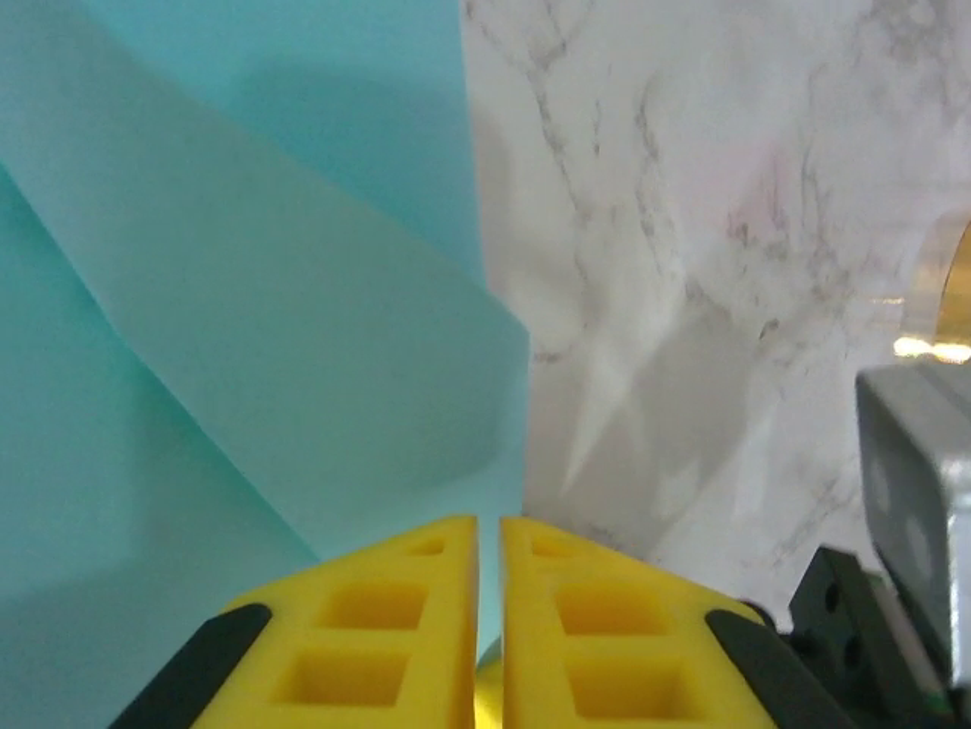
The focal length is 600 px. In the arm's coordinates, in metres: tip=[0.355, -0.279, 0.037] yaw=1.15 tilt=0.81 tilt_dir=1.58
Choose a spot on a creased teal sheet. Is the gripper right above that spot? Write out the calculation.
Creased teal sheet: pixel (298, 360)
Where the gripper would land: (394, 494)
Offset right in the picture ≈ -0.018 m
Offset up in the picture ≈ 0.029 m
Picture right, in the arm's axes = (cos(yaw), sin(yaw)) = (cos(1.15), sin(1.15)) = (0.408, 0.913)
Picture up, in the arm's axes = (-sin(yaw), cos(yaw)) = (-0.913, 0.408)
Move = offset right * picture right + offset up * picture up = -0.018 * (0.408, 0.913) + 0.029 * (-0.913, 0.408) = (-0.034, -0.005) m
Target = tip + move = (0.355, -0.279) + (-0.034, -0.005) = (0.321, -0.284) m
Distance to move = sqrt((-0.034)^2 + (-0.005)^2) = 0.034 m
Lined up (within 0.02 m)? 0.034 >= 0.02, so no
